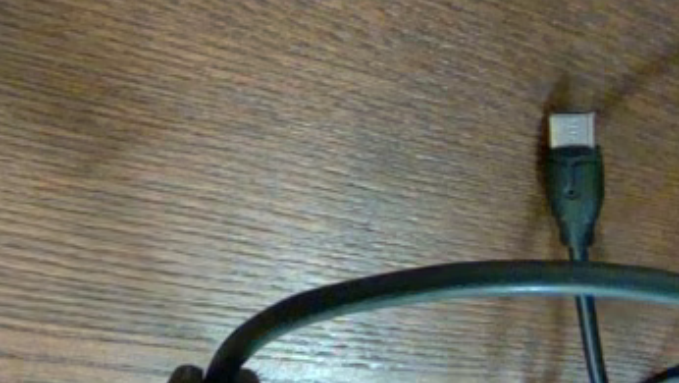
### how far behind the point at x=12, y=330, depth-wise, is the point at x=413, y=370? Answer in millimeters. Reply in plain English.
About 36 millimetres further away.

### Can you tell me whether the point at x=601, y=382 or the point at x=377, y=2 is closer to the camera? Reply in plain English.
The point at x=377, y=2, by the look of it.

### Camera distance of the point at x=548, y=189? Answer in millimeters. Reply in plain English.
Its depth is about 145 millimetres.

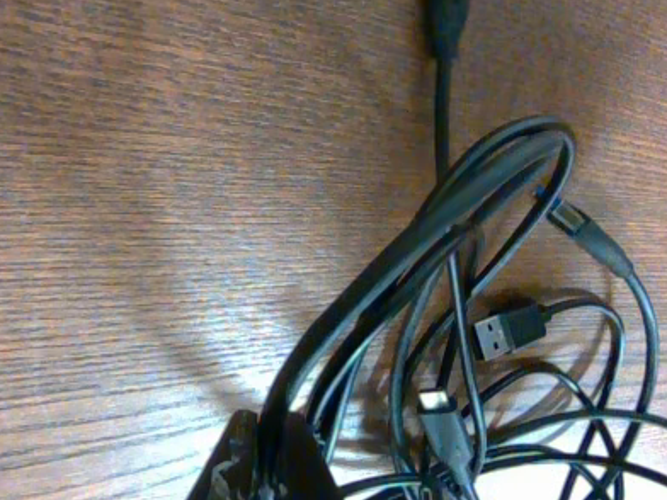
### Camera distance of the point at x=308, y=140? Answer in millimeters. Reply in plain English.
Its depth is about 135 millimetres.

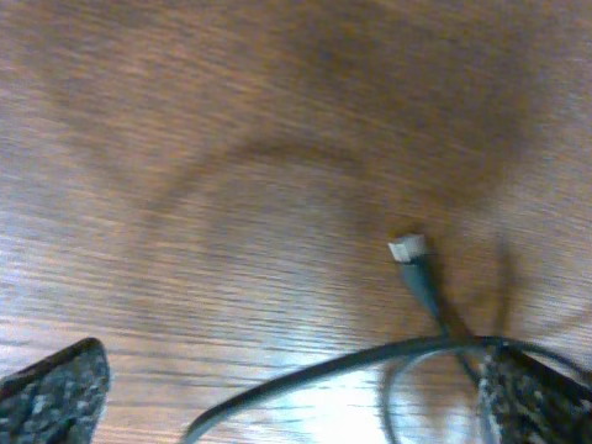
### Camera distance of the point at x=432, y=338? Answer in millimeters. Reply in plain English.
Its depth is about 150 millimetres.

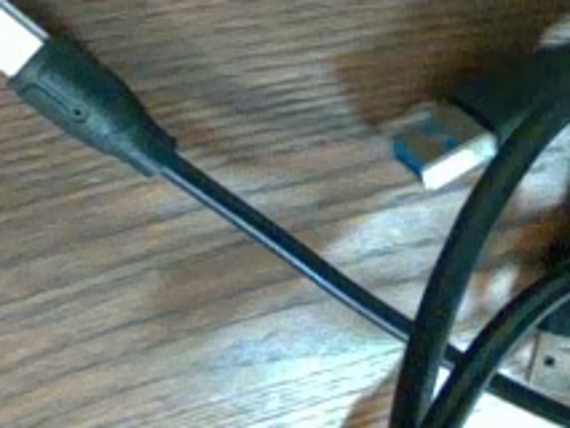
### Camera distance of the point at x=373, y=282? Answer in millimeters. Reply in plain English.
Its depth is about 155 millimetres.

